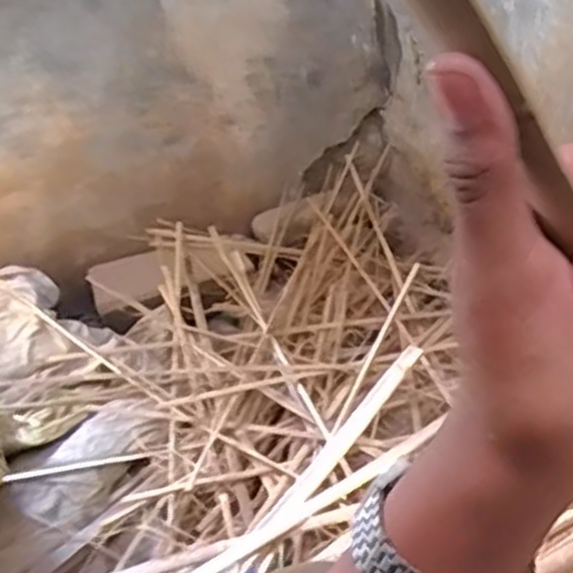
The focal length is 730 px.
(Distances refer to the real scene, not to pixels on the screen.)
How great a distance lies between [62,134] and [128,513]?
0.707 m

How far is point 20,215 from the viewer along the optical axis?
56.35 inches

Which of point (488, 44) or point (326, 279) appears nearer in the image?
point (488, 44)

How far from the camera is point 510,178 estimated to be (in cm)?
18.2

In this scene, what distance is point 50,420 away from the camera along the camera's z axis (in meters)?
1.181

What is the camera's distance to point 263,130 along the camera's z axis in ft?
5.137

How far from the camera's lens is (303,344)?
1.206 meters

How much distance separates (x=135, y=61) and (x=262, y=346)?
598 mm

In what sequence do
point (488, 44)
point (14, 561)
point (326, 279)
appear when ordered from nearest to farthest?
point (488, 44), point (14, 561), point (326, 279)

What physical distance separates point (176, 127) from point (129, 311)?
36.6cm

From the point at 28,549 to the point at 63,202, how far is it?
25.92 inches

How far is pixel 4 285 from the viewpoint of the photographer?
54.29 inches

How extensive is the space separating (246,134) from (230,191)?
5.03 inches

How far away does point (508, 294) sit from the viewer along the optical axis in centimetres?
19.1

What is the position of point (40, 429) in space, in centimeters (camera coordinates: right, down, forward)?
(-33.3, 19.6, 117.2)

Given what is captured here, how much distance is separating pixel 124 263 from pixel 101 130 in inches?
9.96

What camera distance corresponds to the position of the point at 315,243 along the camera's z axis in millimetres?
1415

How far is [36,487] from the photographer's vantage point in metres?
1.093

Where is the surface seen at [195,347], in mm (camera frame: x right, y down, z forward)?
(-126, 87, 1178)

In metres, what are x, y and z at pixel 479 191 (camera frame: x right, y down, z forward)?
(0.050, -0.025, 0.184)

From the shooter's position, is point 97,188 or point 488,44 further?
point 97,188

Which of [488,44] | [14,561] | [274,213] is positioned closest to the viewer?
[488,44]
